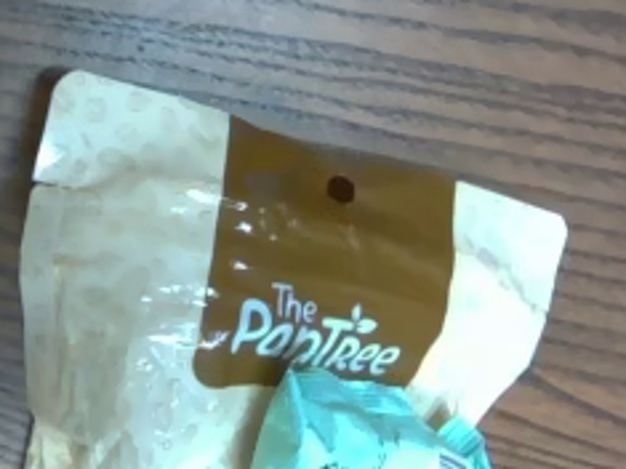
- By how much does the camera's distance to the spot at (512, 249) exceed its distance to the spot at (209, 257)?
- Approximately 5.9 cm
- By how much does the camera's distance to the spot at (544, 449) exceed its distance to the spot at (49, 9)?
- Approximately 8.1 cm
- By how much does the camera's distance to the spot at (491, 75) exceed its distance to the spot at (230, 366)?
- Approximately 5.1 cm
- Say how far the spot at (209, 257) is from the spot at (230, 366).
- Approximately 2.6 cm
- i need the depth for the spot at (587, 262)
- Approximately 27.5 cm
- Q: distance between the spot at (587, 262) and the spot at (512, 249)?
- Approximately 3.0 cm
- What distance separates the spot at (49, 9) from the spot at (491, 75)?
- Approximately 12.1 cm
